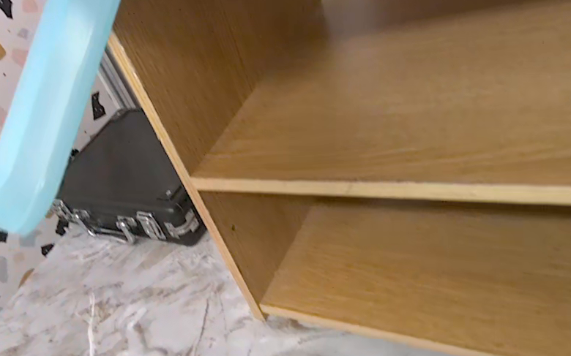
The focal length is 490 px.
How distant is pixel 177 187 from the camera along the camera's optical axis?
1.915 ft

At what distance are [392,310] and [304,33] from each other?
0.250 m

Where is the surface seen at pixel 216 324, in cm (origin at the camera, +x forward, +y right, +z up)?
(49.0, -7.3, -14.2)

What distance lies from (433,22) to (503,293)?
0.654 feet

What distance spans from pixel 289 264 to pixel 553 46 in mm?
263

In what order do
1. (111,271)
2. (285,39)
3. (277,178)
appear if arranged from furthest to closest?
(111,271), (285,39), (277,178)

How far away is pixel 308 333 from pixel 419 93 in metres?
0.216

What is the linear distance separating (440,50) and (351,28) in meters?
0.101

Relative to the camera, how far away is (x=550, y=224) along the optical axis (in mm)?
435

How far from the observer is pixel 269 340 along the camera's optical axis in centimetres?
45.5

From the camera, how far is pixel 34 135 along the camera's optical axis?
147mm

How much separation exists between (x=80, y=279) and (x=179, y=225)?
17.4cm

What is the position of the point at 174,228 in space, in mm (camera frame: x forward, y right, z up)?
(578, -135, -58)

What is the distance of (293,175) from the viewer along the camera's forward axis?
333 mm

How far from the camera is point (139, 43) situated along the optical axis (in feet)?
1.089

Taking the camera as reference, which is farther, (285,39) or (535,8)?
(285,39)

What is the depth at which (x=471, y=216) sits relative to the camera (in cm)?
46.7

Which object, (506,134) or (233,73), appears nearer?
(506,134)

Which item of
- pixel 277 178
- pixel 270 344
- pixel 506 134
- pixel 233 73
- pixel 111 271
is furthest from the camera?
pixel 111 271

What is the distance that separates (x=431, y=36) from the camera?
0.404 meters

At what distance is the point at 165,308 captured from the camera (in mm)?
530

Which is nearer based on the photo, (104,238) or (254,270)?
(254,270)

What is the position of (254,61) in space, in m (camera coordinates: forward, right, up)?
(0.442, -0.030, 0.089)
